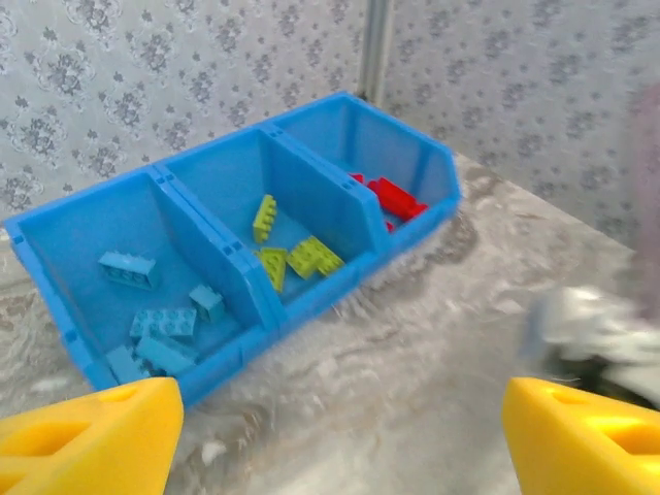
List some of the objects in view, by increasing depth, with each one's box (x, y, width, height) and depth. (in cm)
light blue toy brick: [106, 345, 45, 39], 37.6 cm
light blue toy brick: [136, 331, 62, 44], 37.8 cm
blue plastic storage bin: [6, 93, 454, 312], 41.3 cm
light blue toy brick: [129, 307, 68, 33], 42.2 cm
light blue toy brick: [189, 285, 36, 38], 42.8 cm
light blue toy brick: [99, 252, 62, 38], 45.3 cm
yellow-green toy brick: [287, 239, 35, 40], 48.9 cm
yellow-green toy brick: [256, 248, 32, 45], 50.3 cm
yellow-green toy brick: [307, 237, 37, 39], 50.4 cm
yellow-green toy brick: [253, 195, 23, 48], 52.5 cm
red toy brick: [367, 177, 50, 43], 56.3 cm

